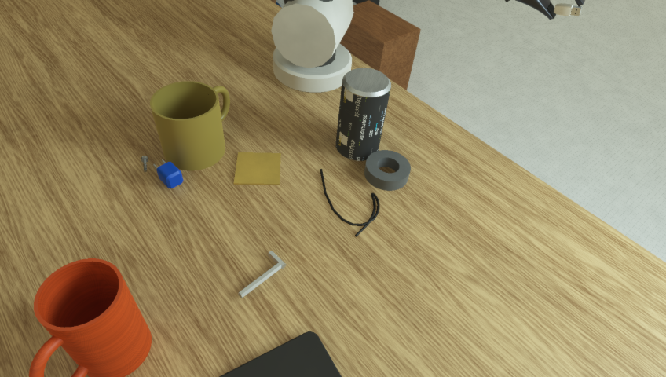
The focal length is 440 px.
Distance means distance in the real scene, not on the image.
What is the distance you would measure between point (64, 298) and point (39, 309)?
39mm

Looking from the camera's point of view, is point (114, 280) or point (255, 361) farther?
point (255, 361)

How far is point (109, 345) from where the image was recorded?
38.0 cm

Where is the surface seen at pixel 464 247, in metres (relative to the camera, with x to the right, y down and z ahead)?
(0.168, 0.076, 0.562)

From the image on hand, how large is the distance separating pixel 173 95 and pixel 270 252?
10.59 inches

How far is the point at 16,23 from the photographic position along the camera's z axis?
0.851 metres

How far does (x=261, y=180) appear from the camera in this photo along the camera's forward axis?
61.2cm

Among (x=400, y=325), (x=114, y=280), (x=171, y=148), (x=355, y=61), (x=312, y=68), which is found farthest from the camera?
(x=355, y=61)

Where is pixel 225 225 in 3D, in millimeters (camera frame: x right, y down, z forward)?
(-136, 47, 558)

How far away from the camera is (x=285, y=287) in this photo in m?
0.504

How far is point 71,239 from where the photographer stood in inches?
20.75

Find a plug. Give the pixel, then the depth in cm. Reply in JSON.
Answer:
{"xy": [567, 9], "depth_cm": 61.9}

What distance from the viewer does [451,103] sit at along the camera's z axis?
2.254 m

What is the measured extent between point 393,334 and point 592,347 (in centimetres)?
22.0

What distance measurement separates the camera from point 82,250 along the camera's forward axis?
0.518 metres

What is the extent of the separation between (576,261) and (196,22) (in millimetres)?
809

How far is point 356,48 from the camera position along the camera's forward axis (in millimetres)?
2051

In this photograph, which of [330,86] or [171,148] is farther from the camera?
[330,86]
